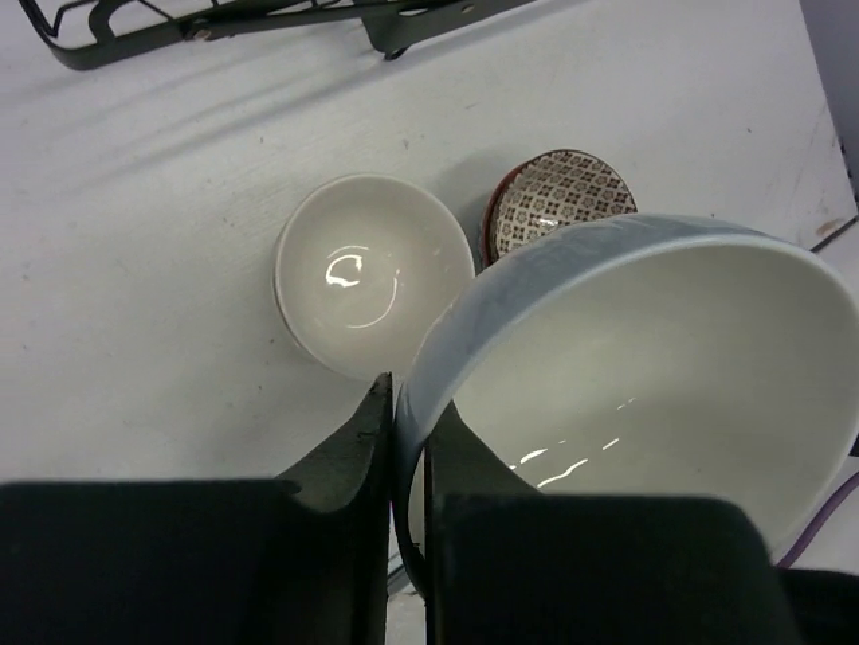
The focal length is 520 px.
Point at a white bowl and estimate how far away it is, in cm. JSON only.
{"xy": [373, 255], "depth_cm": 36.7}
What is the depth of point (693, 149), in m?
0.487
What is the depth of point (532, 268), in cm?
12.1
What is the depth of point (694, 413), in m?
0.188
